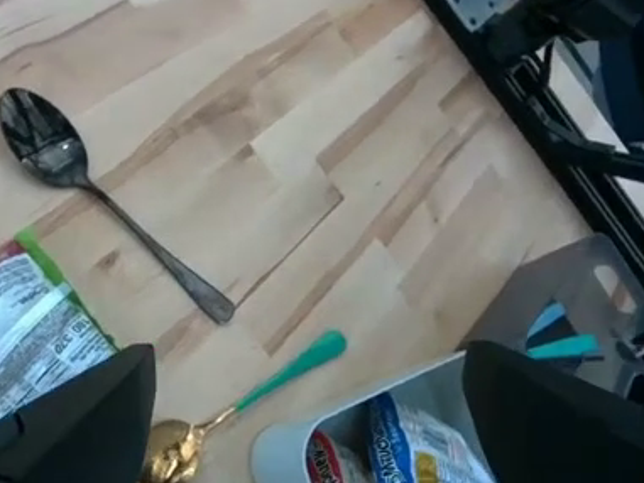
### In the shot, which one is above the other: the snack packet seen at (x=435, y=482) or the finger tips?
The finger tips.

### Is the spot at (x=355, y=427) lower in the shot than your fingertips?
Yes.

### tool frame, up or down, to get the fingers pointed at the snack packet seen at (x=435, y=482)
Down.

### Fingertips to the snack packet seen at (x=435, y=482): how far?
About 10.2 inches.

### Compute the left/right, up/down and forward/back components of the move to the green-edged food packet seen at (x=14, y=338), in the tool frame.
Left: 5.6 inches; down: 3.1 inches; forward: 6.3 inches.

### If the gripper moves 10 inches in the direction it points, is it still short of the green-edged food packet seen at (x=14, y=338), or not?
No.

